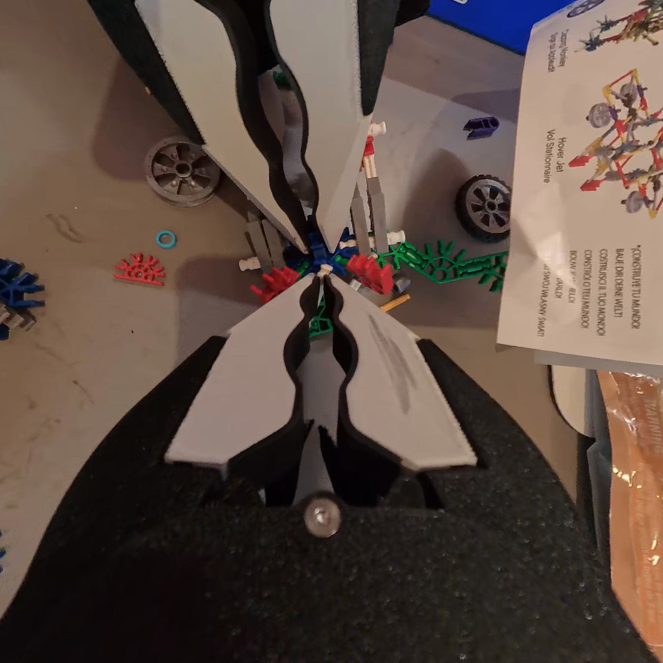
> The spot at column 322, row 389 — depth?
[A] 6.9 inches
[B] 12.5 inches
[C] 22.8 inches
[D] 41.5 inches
A
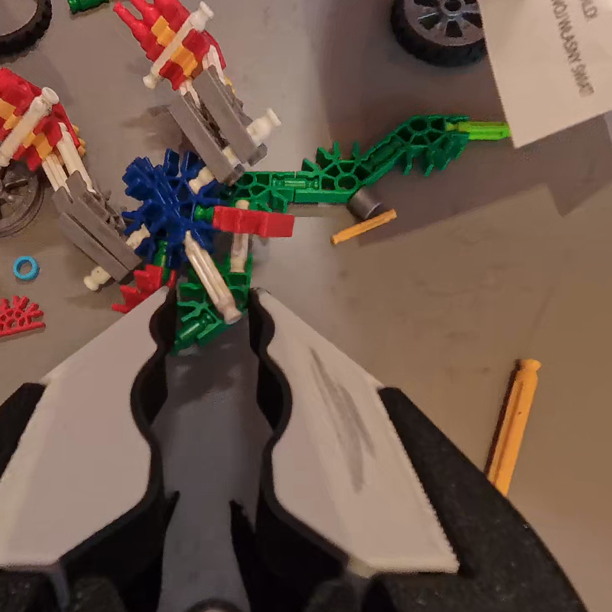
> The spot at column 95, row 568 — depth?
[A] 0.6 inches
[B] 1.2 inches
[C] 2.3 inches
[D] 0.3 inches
C
